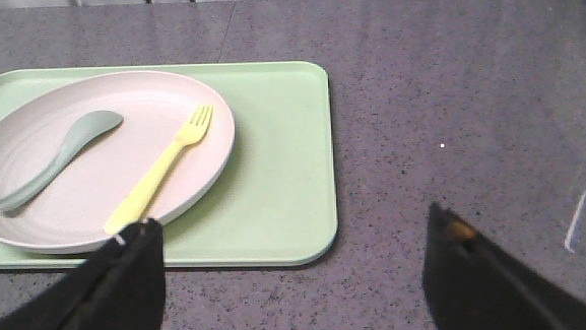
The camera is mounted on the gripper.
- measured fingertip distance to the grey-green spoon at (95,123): 39.6cm
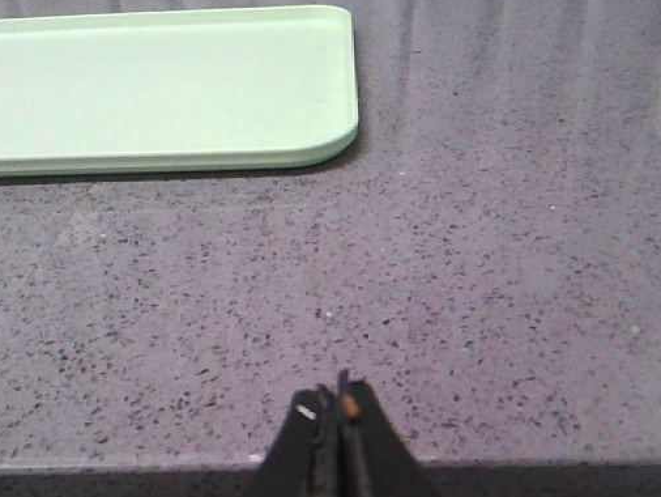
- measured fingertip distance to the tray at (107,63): 39.8cm
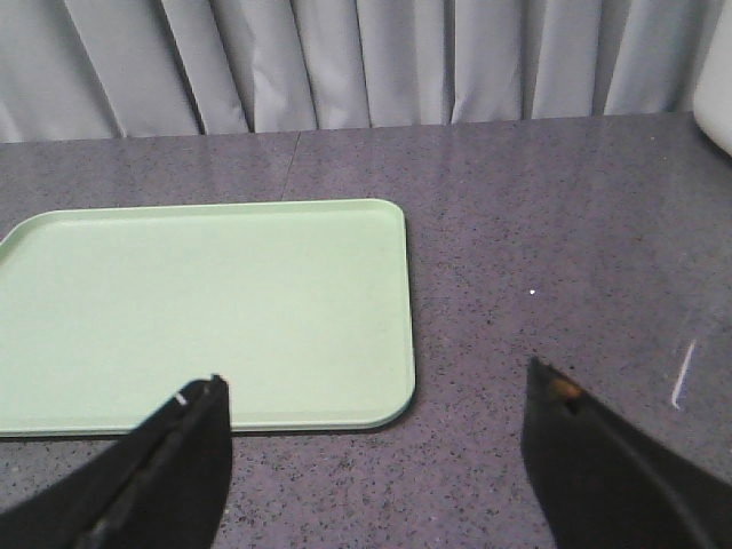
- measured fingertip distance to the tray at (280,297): 34.5cm
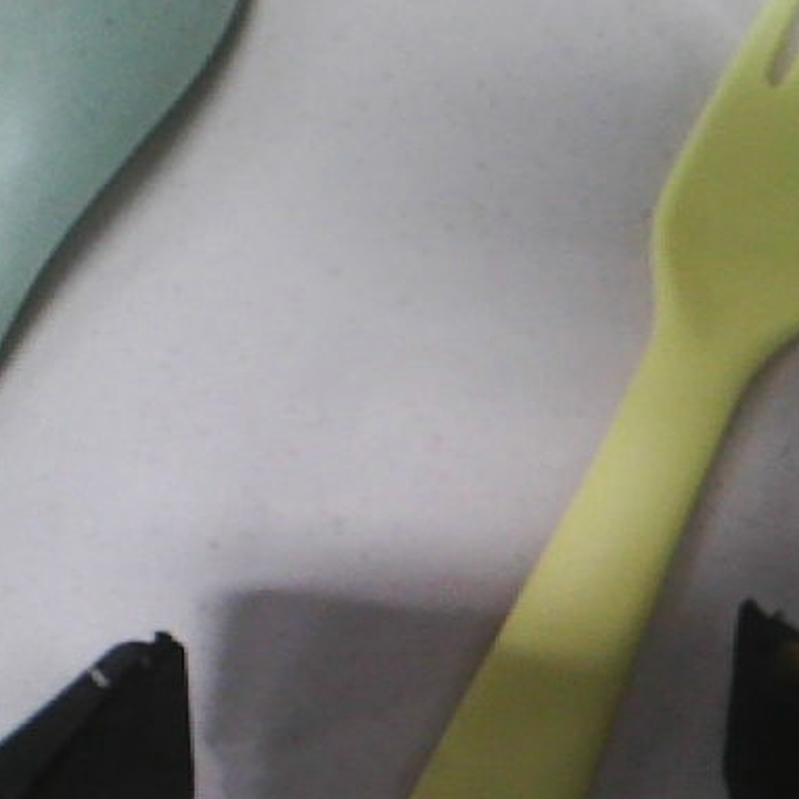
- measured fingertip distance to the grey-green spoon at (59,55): 9.3cm
